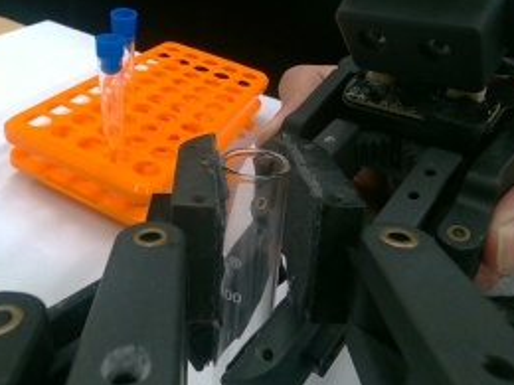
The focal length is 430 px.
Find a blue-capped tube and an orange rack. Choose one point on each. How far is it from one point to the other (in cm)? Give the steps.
Blue-capped tube: at (109, 42), depth ~ 24.5 cm
Orange rack: at (192, 91), depth ~ 38.1 cm
Gap in the image plane ~ 4.4 cm
Depth gap = 38.1 - 24.5 = 13.6 cm
Total distance = sqrt(gap in the image plane**2 + depth gap**2) = sqrt(4.4**2 + 13.6**2) = 14.3 cm
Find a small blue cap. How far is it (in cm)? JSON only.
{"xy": [123, 14], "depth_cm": 27.4}
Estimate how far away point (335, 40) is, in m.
0.966
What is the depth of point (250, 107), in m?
0.406
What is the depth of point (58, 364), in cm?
6.2
